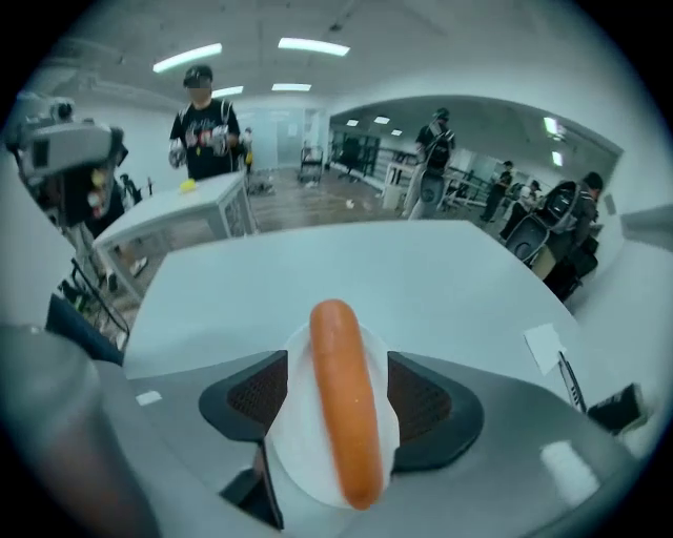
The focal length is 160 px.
Tell me the distance between the camera and the surface at [394, 230]. Give it in centimeters. Answer in JSON.
Answer: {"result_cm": 38.8}
How much farther off is the surface at [232, 173] than the surface at [467, 238] (centimeters)? Answer in JSON.
Answer: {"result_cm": 37.9}
Range to the surface at [260, 339] (centimeters)? Answer in JSON.
Answer: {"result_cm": 17.3}
Please give distance of the surface at [260, 339] from the surface at [432, 274]. Give it in centimeters. Answer in JSON.
Answer: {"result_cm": 30.5}
Assess if the surface at [201, 201] is at a larger distance from the camera than the surface at [432, 274]. Answer in JSON.
Answer: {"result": true}
